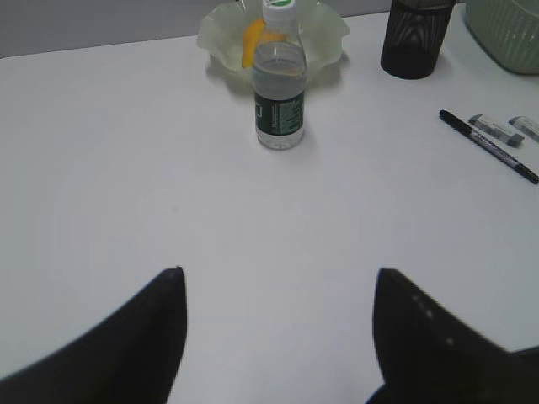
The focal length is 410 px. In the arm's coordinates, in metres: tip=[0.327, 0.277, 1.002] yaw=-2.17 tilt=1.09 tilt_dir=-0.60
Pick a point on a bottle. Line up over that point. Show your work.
Bottle: at (280, 66)
Spot straight below the gripper: below the image
Gap right in the image ≈ 0.004 m
Gap up in the image ≈ 0.318 m
Image right, in the arm's axes = (cos(yaw), sin(yaw)) = (cos(-2.17), sin(-2.17)) = (-0.564, -0.826)
Image up, in the arm's axes = (-sin(yaw), cos(yaw)) = (0.826, -0.564)
Move = gap right × image right + gap up × image up = 0.004 × (-0.564, -0.826) + 0.318 × (0.826, -0.564) = (0.260, -0.183) m
New position = tip + move = (0.327, 0.277) + (0.260, -0.183) = (0.587, 0.094) m
Distance to move = √(0.260² + (-0.183)²) = 0.318 m
Lined up already (within 0.02 m)? 0.318 ≥ 0.02, so no
